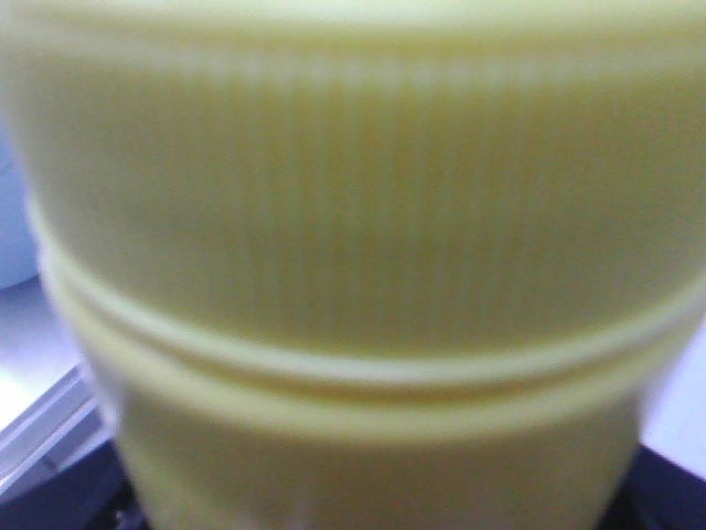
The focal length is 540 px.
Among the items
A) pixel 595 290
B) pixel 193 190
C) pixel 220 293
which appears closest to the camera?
pixel 193 190

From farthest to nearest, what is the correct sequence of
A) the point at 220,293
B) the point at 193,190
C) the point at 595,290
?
the point at 595,290 → the point at 220,293 → the point at 193,190

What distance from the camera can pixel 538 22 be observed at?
0.347 ft

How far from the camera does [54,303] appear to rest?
21.2 cm

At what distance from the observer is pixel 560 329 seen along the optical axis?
12.9 centimetres

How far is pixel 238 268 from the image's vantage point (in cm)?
10.0

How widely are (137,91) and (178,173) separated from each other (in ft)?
0.079

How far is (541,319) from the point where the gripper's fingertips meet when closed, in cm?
4.3

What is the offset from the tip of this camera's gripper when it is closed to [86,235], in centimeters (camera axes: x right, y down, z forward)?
(-6.3, -3.6, 0.8)

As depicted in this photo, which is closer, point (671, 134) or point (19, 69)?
point (671, 134)

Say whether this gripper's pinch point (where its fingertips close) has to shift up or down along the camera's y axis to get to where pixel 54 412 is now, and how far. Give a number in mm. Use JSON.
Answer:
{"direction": "down", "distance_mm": 24}

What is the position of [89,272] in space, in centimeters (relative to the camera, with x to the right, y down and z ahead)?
(-6.0, 0.5, 12.7)

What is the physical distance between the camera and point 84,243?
4.95 inches

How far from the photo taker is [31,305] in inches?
8.31

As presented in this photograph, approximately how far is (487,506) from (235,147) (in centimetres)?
6.3

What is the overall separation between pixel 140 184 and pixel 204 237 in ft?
0.070

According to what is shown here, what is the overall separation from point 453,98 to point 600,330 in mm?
81

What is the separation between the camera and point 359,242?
9.5cm

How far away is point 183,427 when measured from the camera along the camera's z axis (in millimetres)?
99

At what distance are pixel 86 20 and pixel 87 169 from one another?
0.098 feet

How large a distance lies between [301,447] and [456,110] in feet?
0.207

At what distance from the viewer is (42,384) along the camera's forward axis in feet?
0.632

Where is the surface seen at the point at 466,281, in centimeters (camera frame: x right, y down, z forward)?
(2.3, 0.6, 10.6)

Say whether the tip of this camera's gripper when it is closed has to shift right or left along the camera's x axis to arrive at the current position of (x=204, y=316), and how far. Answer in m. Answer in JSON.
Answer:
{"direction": "left", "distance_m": 0.032}

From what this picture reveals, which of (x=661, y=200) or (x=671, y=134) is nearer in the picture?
(x=671, y=134)

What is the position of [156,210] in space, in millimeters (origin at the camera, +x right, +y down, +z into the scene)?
(-35, -8, 99)

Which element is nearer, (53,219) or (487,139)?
(487,139)
